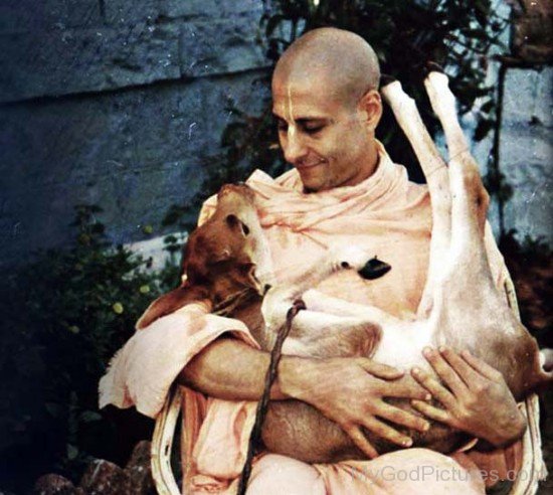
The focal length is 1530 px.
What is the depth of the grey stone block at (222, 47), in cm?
518.4
